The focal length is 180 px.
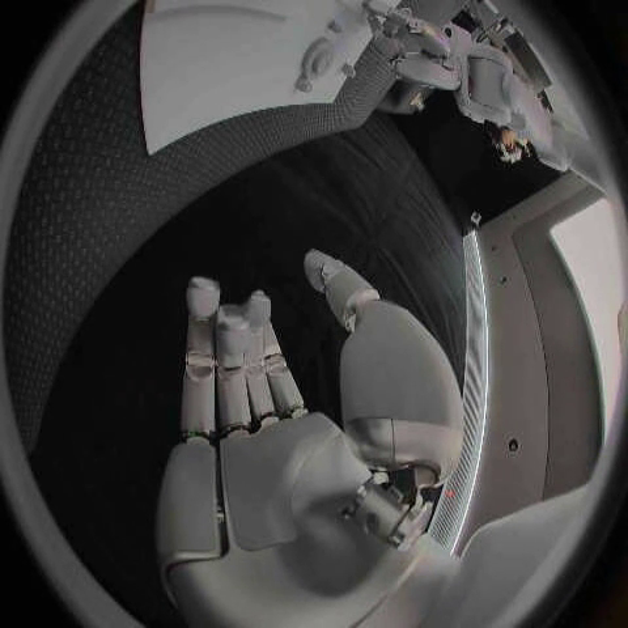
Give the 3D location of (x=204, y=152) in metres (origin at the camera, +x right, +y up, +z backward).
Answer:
(-0.136, 0.170, -0.170)

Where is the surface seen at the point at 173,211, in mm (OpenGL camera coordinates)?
(-195, 118, -193)

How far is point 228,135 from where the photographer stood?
182mm

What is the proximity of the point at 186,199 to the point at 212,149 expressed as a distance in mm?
70

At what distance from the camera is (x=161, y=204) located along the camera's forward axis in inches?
6.46

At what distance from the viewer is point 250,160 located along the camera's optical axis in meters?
0.270

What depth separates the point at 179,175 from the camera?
16.2cm

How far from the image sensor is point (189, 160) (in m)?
0.158

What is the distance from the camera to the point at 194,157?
16.2 centimetres

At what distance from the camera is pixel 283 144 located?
12.39 inches

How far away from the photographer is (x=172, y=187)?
0.162 m

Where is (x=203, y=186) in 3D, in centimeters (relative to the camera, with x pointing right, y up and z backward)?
(-16.2, 15.8, -21.7)

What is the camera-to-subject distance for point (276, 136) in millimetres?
274
